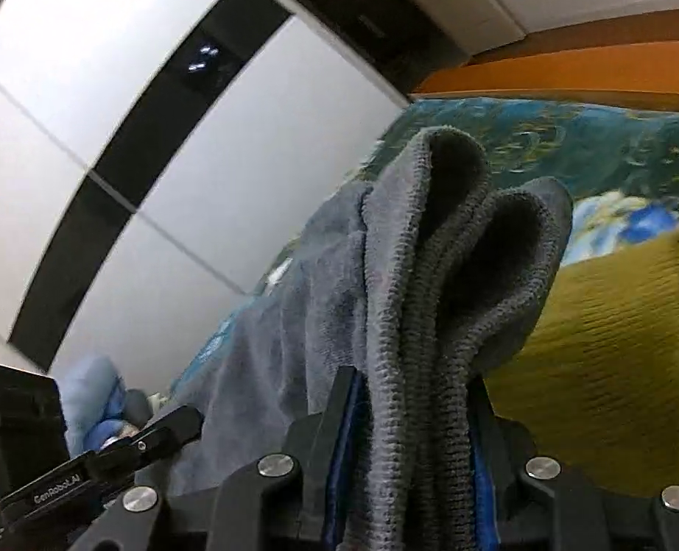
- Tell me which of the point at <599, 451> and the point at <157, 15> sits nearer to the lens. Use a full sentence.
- Checking the point at <599, 451> against the point at <157, 15>, the one with less depth is the point at <599, 451>.
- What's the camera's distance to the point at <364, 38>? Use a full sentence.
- The point at <364, 38> sits 9.9 feet from the camera.
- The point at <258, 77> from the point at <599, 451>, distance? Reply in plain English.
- Straight-line distance, the point at <258, 77> to the point at <599, 451>: 6.1 feet.
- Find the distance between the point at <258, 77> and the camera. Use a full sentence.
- The point at <258, 77> lies at roughly 5.7 feet from the camera.
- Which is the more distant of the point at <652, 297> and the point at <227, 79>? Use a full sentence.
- From the camera's viewpoint, the farther of the point at <652, 297> and the point at <227, 79> is the point at <227, 79>.
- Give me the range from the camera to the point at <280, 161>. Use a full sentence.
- In camera coordinates, the point at <280, 161> has a depth of 6.1 feet.
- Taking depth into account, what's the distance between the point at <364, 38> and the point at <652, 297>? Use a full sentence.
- The estimated distance from the point at <652, 297> to the point at <364, 38> is 10.9 feet.
